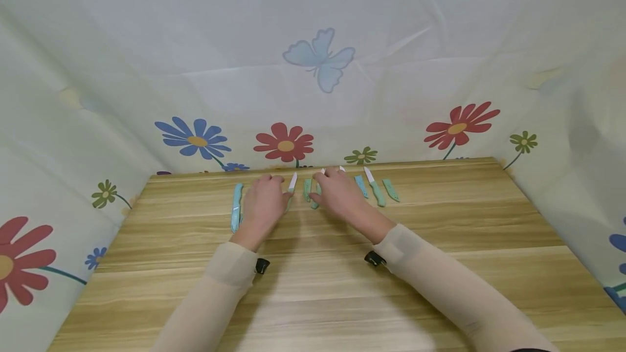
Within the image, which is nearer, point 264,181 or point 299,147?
point 264,181

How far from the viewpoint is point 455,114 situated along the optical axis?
550mm

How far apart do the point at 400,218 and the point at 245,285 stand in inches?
14.61

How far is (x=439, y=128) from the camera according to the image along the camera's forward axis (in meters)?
0.59

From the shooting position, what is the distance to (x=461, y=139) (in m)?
0.64

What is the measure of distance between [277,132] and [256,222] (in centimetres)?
24.9

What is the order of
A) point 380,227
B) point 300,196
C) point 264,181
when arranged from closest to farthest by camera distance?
1. point 380,227
2. point 264,181
3. point 300,196

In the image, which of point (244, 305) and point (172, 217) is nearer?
point (244, 305)

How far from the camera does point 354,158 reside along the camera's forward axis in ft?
2.21

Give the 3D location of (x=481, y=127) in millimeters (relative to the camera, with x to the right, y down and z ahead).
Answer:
(409, -137, 601)

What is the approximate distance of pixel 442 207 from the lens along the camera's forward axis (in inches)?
22.92

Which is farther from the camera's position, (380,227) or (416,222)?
(416,222)

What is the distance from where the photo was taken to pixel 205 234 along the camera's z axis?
552mm

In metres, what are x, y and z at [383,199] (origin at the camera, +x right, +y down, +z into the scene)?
(0.165, 0.063, 0.606)

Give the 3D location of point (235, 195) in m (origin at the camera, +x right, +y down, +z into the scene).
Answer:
(-0.212, 0.053, 0.613)

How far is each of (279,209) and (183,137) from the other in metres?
0.32

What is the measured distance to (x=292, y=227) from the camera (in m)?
0.57

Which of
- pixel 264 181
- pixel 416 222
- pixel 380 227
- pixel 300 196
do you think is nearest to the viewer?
pixel 380 227

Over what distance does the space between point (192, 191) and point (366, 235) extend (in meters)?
0.48

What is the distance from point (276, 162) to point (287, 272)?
1.048ft

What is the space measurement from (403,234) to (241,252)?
0.27 m

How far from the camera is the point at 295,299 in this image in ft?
1.48

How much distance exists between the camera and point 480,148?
0.67 m
